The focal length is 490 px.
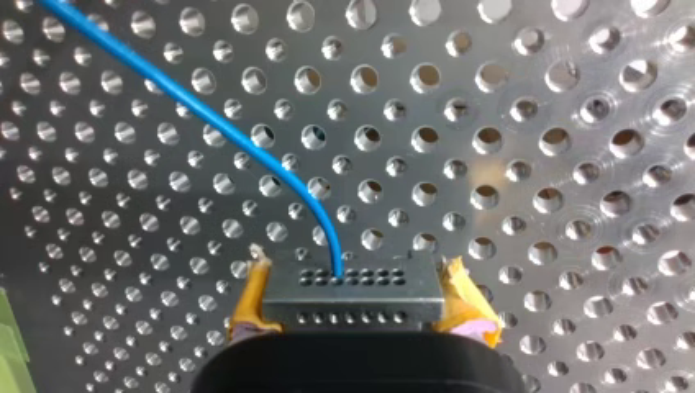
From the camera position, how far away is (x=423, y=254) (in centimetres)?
13.8

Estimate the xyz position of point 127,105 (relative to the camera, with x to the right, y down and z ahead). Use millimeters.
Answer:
(-87, -41, 193)

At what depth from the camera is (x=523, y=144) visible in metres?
0.158

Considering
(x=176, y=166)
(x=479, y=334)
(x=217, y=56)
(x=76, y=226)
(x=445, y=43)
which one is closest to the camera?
(x=479, y=334)

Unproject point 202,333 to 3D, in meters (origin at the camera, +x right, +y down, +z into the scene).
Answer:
(-0.071, 0.059, 0.237)

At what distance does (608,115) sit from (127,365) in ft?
0.831

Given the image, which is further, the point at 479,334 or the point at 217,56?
the point at 217,56

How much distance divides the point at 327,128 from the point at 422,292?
0.251 ft

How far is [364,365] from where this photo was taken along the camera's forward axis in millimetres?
84

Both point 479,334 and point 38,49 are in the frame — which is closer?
point 479,334

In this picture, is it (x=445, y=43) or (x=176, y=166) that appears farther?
(x=176, y=166)

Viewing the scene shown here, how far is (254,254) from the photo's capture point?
8.14 inches

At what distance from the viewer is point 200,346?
0.242 m

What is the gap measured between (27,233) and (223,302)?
106 millimetres

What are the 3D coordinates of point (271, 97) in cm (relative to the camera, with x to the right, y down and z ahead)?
(-2.8, -4.0, 17.5)

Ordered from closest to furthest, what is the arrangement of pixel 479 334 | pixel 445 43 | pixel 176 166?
1. pixel 479 334
2. pixel 445 43
3. pixel 176 166

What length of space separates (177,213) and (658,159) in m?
0.177

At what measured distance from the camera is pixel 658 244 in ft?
0.524

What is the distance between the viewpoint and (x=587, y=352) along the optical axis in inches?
7.31

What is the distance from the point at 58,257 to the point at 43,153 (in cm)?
5.6

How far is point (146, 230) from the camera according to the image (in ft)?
0.717

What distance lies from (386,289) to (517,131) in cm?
7.1

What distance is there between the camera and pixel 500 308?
18.6 centimetres
